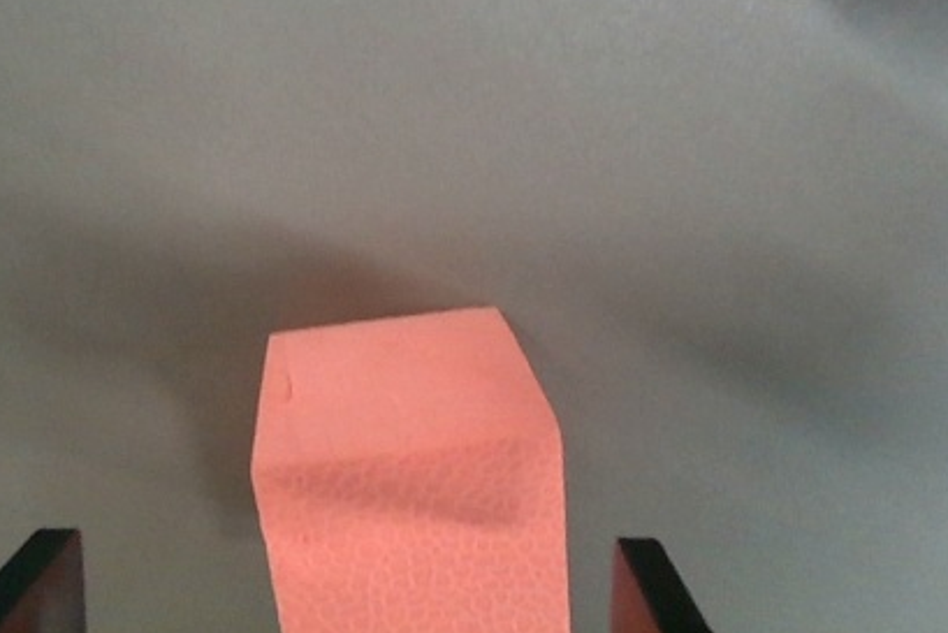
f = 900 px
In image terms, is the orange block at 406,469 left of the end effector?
No.
